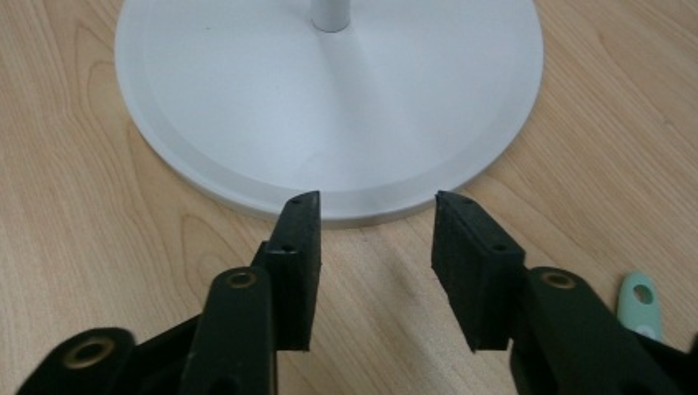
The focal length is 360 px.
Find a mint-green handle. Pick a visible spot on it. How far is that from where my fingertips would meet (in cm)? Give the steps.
Where the fingertips would meet: at (376, 218), depth ≈ 11.2 cm
Mint-green handle: at (637, 303), depth ≈ 14.1 cm
Forward = object depth - fingertip depth = 14.1 - 11.2 = 2.9 cm
Right of the fingertips ≈ 10.6 cm
Down from the fingertips ≈ 3.6 cm
Total distance = sqrt(forward^2 + right^2 + down^2) = sqrt(2.9^2 + 10.6^2 + 3.6^2) = 11.6 cm
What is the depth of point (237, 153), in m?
0.154
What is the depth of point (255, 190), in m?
0.148
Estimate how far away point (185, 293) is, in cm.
14.1
